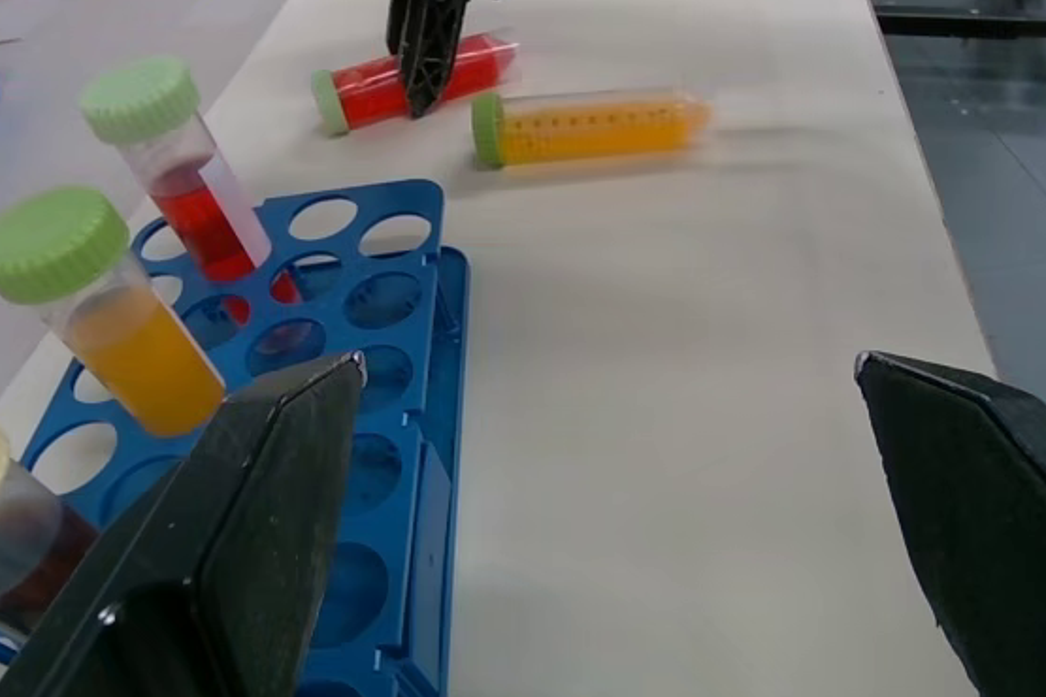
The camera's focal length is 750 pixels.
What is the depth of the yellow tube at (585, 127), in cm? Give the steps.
Actual size ≈ 11.3 cm
Endpoints: (473, 131), (703, 124)
Apparent size = √((703 - 473)² + (131 - 124)²) = 230 px
Depth = focal length × actual size / apparent size = 750 × 11.3 / 230 = 36.8 cm
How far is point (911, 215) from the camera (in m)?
0.310
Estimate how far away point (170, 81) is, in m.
0.234
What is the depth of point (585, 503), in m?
0.241
